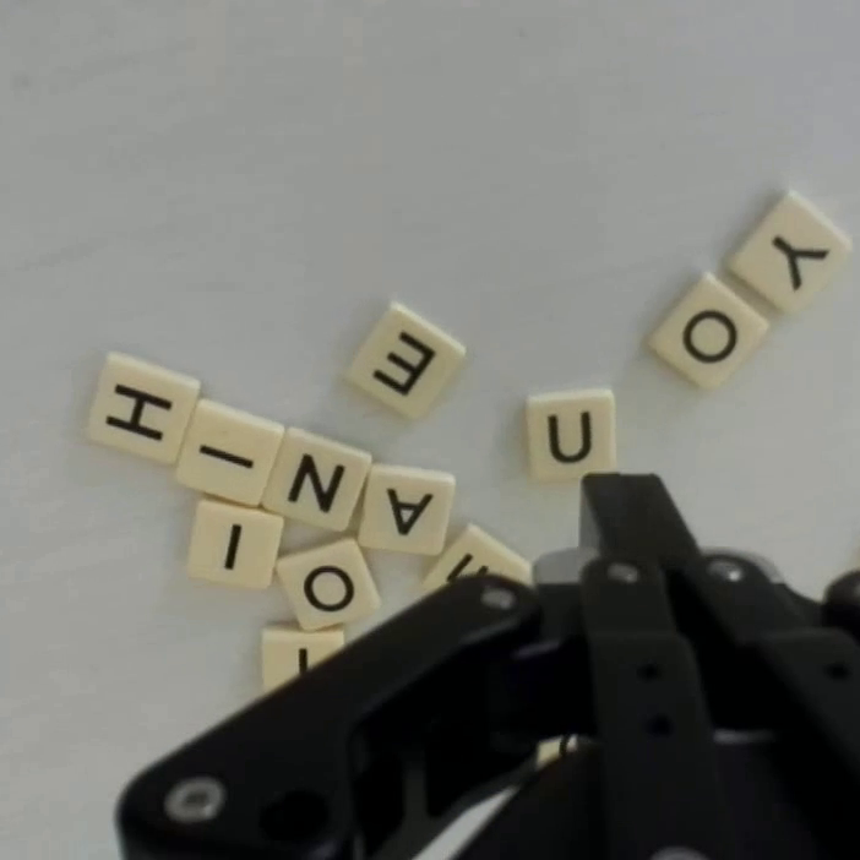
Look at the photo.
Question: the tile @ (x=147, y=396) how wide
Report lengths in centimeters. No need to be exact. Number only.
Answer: 2

